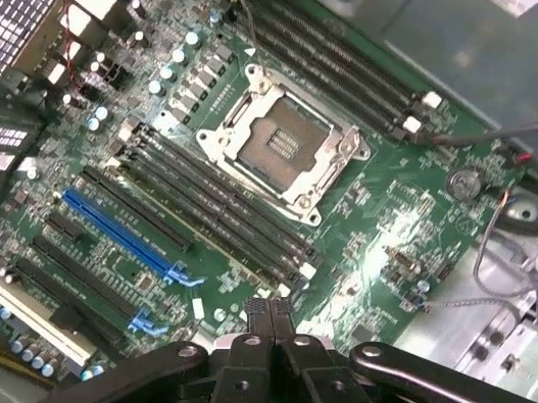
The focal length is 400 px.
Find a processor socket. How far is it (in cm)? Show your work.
Position in the image: (280, 142)
Edge pixels: (233, 108), (333, 180)
Size in the image = √((333 - 233)² + (180 - 108)²) = 123 px
Real size ≈ 8.4 cm
Depth = focal length · real size / size in the image = 400 · 8.4 / 123 = 27.3 cm
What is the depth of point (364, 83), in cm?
27.1
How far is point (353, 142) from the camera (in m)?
0.271
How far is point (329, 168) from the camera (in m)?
0.271
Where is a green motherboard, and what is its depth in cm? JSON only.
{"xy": [393, 233], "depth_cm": 27.5}
